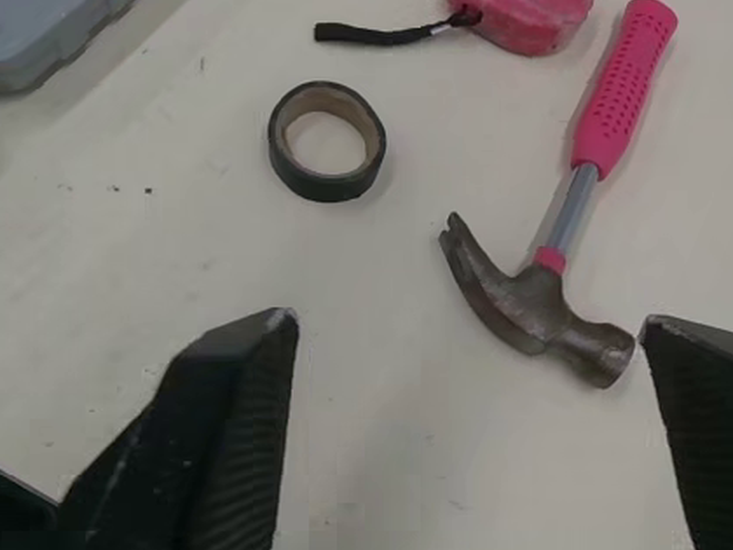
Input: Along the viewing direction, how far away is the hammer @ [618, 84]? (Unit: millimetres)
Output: ~264 mm
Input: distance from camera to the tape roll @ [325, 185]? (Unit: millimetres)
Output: ~230 mm
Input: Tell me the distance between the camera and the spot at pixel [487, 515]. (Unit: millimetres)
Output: ~201 mm
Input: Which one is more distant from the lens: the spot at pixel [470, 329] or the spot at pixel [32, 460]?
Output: the spot at pixel [470, 329]
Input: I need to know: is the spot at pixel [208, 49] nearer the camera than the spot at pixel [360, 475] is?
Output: no
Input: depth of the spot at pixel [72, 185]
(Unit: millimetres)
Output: ~226 mm
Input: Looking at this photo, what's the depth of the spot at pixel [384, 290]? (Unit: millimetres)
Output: ~227 mm
